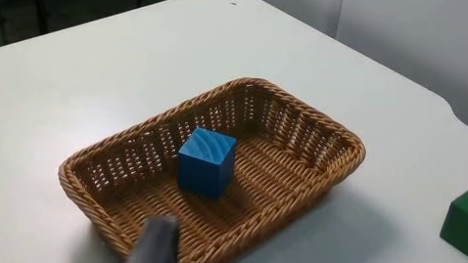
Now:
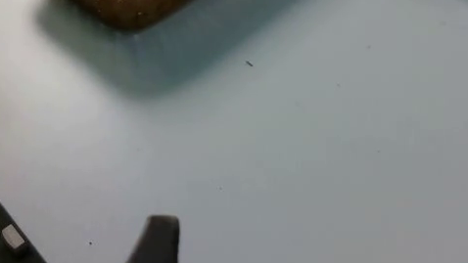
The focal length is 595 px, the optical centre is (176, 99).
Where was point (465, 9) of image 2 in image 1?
out of view
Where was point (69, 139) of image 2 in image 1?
out of view
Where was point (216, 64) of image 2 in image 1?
out of view
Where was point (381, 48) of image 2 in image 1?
out of view
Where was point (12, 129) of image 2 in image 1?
out of view
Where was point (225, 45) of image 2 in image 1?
out of view
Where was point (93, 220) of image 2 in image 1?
out of view
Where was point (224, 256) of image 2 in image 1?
out of view
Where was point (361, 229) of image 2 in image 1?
out of view
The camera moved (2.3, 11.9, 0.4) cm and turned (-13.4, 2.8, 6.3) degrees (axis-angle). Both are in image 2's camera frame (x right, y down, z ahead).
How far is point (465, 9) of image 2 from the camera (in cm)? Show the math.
Same point in image 1: out of view, so can't triangulate
Depth by eye ≈ 59.8 cm
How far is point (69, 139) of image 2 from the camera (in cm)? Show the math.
Same point in image 1: out of view, so can't triangulate
Depth by eye ≈ 50.0 cm
